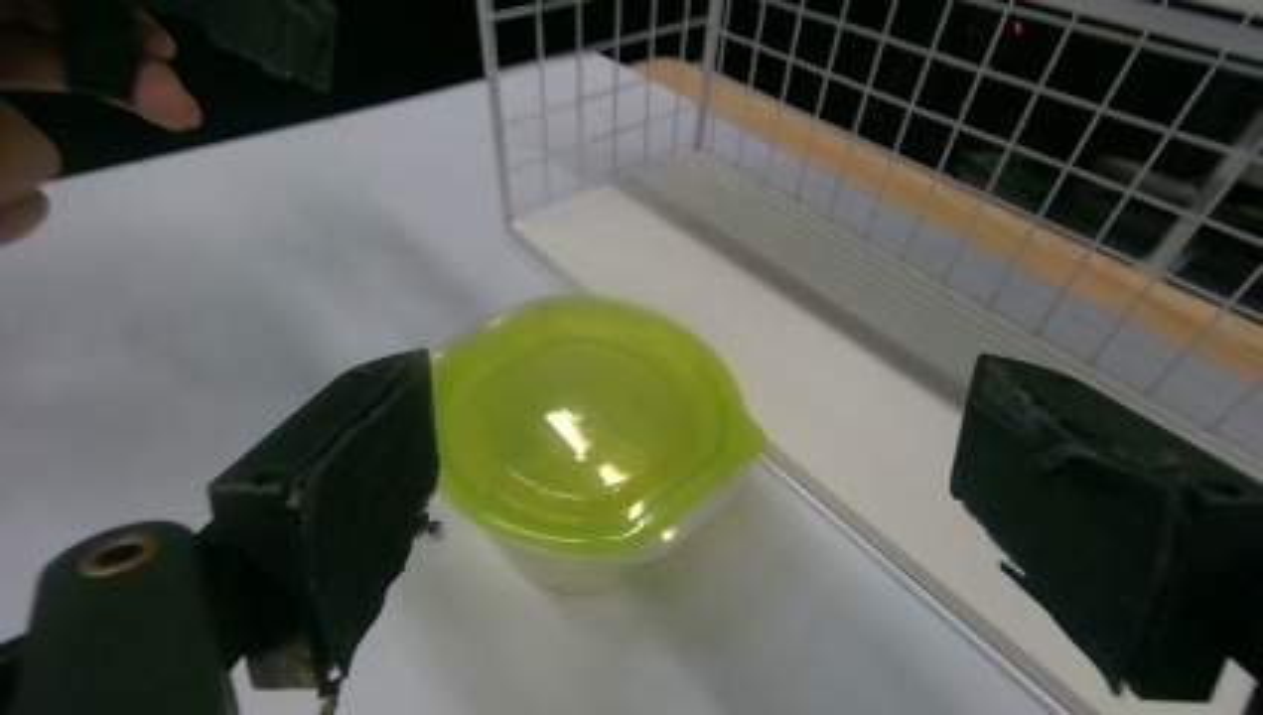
Query: Measured side to side, is the green lid larger than 60mm? Write 1 for yes and 0 for no.
Result: 1
